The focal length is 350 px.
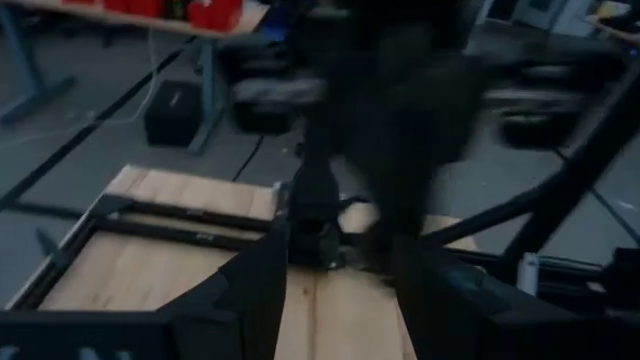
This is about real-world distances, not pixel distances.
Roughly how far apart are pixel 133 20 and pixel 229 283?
2407mm

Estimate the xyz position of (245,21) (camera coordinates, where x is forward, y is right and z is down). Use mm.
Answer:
(2362, -504, -1071)

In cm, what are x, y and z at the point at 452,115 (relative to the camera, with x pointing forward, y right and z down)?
(14.9, 5.6, -2.7)

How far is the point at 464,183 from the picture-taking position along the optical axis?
97.36 inches

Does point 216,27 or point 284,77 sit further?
point 216,27

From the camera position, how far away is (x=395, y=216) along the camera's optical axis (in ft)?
0.436

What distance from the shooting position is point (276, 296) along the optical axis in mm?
85

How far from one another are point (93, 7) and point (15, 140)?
37.33 inches

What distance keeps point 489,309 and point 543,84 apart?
155 millimetres

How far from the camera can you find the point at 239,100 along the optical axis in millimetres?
192

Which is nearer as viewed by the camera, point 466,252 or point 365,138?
point 365,138

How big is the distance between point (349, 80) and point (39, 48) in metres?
4.165

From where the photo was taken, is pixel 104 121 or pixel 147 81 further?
pixel 147 81

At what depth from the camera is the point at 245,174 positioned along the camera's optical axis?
7.501ft

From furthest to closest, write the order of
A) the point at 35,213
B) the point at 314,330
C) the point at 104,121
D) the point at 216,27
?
the point at 104,121 > the point at 216,27 > the point at 35,213 > the point at 314,330

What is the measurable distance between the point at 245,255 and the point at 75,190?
2.196m

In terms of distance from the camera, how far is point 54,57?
307.6 cm

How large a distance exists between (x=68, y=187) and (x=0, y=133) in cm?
75.9

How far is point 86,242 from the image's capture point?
594 millimetres

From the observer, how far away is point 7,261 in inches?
55.77

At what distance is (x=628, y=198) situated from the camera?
111.25 inches

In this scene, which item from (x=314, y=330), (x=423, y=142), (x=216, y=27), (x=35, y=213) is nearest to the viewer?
(x=423, y=142)

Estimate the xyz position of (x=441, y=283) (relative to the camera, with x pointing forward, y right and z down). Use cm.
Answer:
(7.4, 2.6, 2.2)
